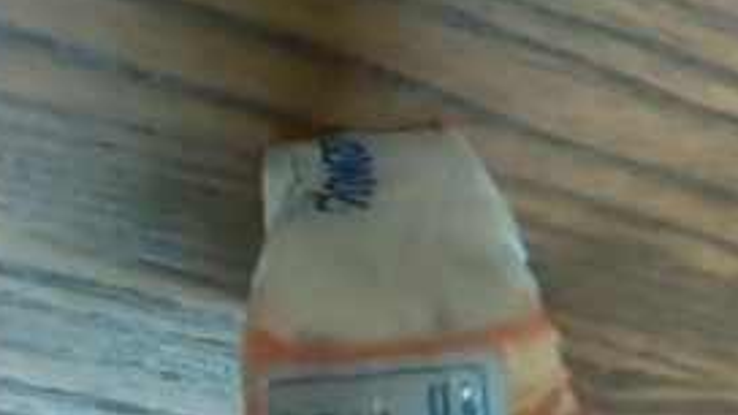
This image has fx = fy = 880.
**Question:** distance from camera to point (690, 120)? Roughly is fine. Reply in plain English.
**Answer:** About 115 millimetres.

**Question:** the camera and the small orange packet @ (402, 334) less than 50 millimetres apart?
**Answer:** No

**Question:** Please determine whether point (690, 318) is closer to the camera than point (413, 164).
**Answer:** No

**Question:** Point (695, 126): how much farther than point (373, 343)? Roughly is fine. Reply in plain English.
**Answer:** Close to 42 millimetres.

